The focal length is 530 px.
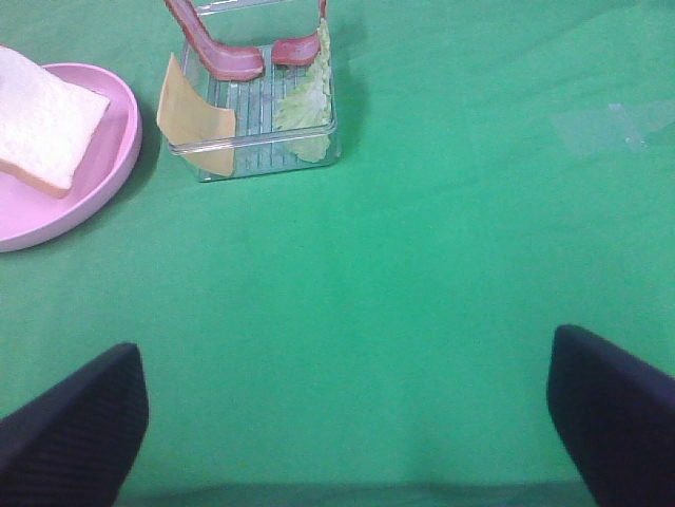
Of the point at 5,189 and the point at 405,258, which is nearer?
the point at 405,258

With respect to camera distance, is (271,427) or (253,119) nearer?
(271,427)

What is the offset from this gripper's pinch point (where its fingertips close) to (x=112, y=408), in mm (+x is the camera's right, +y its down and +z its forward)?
(-44, 2, -17)

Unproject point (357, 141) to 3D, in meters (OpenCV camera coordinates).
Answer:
(0.017, -0.079, 0.448)

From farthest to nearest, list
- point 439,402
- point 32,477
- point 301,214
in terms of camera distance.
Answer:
point 301,214 > point 439,402 > point 32,477

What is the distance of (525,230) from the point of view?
1.240ft

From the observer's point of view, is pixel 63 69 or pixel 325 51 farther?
pixel 63 69

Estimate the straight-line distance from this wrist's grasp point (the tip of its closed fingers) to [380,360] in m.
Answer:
0.226

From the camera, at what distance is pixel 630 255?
0.357m

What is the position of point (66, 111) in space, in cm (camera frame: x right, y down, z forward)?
(-23.9, -10.9, 47.1)

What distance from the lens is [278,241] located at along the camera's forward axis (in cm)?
40.1

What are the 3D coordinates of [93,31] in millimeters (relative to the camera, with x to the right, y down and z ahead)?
(-272, -226, 593)

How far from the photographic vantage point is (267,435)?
32.3cm

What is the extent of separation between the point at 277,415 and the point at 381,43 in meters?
0.360

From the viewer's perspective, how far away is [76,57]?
56.8cm

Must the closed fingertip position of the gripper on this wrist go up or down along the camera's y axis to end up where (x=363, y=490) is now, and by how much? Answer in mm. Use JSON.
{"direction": "down", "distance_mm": 113}

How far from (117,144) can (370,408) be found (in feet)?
1.065

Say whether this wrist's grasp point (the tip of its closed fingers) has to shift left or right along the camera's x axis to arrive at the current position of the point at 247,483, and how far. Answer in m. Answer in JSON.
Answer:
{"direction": "left", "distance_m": 0.053}

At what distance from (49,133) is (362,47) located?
0.295m

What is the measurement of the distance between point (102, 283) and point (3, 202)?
0.136 metres

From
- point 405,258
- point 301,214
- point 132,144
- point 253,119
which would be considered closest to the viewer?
point 405,258

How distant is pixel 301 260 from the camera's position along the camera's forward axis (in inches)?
15.30

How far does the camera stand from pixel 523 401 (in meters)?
0.314

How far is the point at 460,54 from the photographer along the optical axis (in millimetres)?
491

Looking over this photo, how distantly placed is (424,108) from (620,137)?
0.155 meters

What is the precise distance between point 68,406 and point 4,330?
360mm

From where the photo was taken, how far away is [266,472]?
1.021ft
